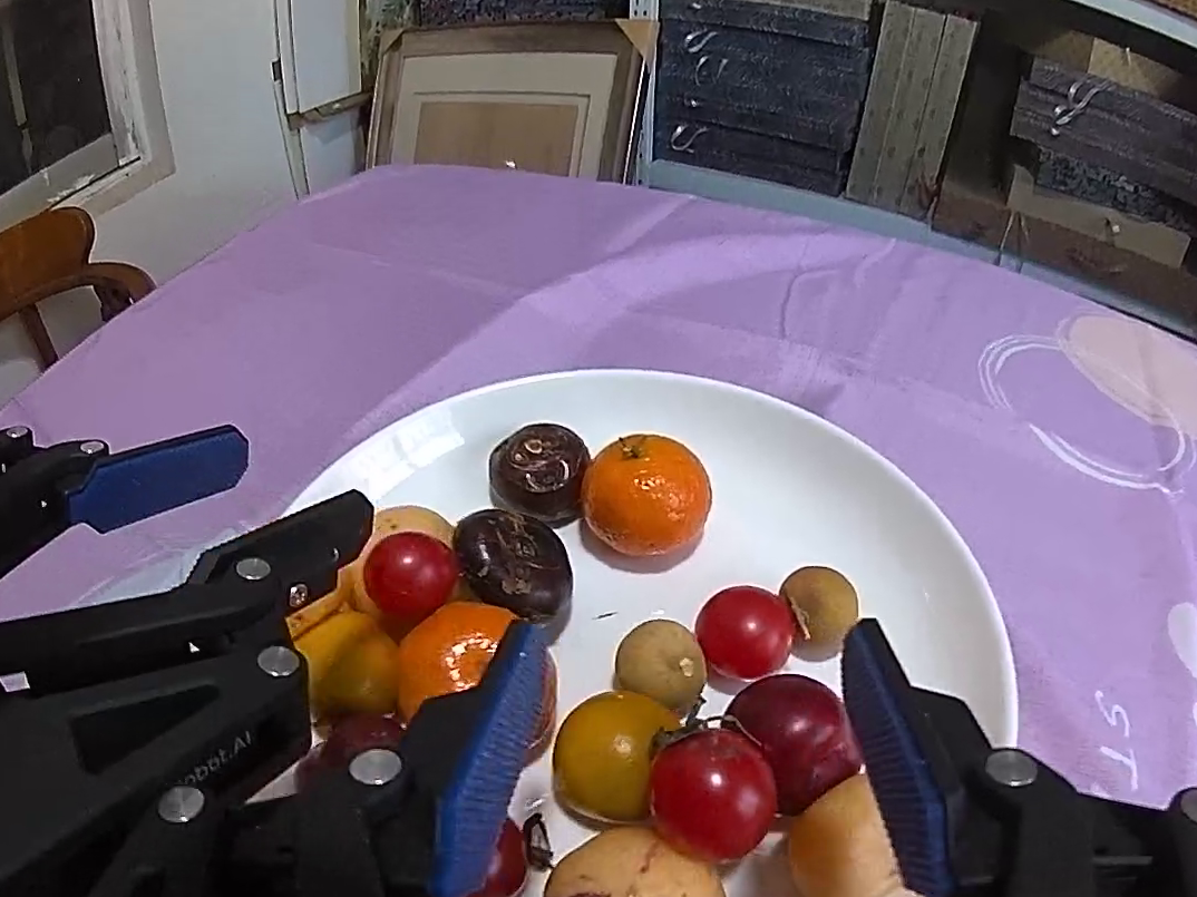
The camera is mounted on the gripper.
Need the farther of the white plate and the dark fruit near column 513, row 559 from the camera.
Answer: the white plate
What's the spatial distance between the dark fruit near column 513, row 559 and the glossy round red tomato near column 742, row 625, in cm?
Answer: 7.4 centimetres
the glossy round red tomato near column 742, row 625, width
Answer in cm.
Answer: 3.0 centimetres
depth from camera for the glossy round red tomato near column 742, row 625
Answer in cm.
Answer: 20.7 centimetres
